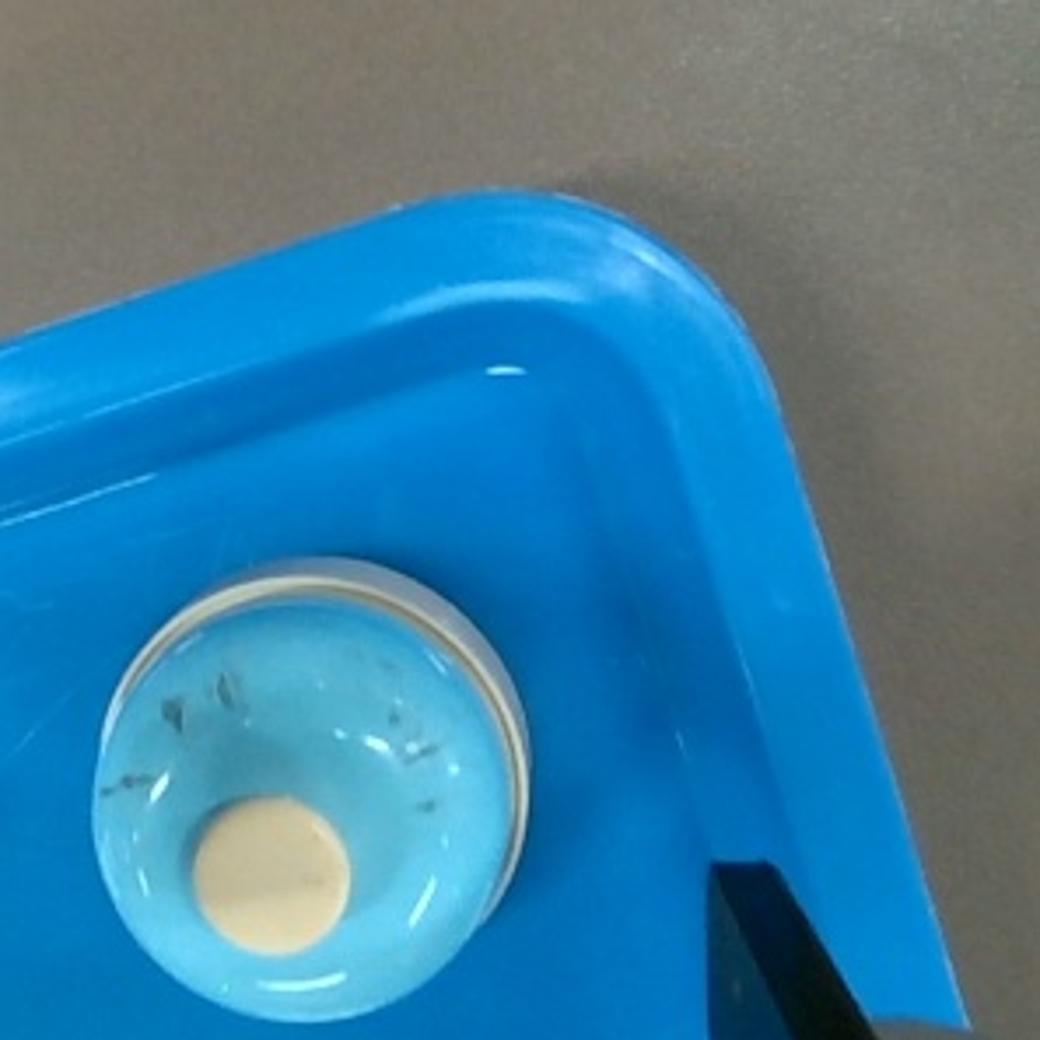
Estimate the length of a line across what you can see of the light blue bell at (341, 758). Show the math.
Actual size ≈ 6.2 cm
Opposite edges: (147, 953), (472, 628)
Size in the image = sqrt((472 - 147)^2 + (953 - 628)^2) = 460 px
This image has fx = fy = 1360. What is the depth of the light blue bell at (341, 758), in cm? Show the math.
Depth = focal length * actual size / size in the image = 1360 * 6.2 / 460 = 18.3 cm
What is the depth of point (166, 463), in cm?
20.6
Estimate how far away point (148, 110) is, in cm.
20.6
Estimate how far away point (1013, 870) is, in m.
0.200
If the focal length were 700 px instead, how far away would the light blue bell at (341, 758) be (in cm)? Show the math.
Depth = focal length * actual size / size in the image = 700 * 6.2 / 460 = 9.4 cm
